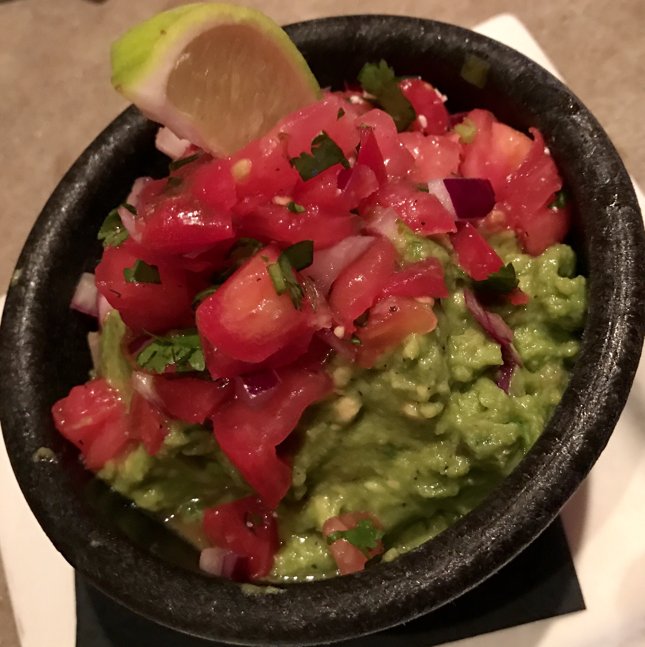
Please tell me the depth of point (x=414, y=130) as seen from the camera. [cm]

About 23.2 centimeters.

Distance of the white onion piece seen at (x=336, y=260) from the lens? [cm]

About 19.5 centimeters.

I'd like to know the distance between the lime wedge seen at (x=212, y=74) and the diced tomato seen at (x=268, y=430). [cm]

About 7.0 centimeters.

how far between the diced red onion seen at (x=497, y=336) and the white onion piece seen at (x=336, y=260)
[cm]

About 3.8 centimeters.

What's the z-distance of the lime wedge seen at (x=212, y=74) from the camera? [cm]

About 19.0 centimeters.

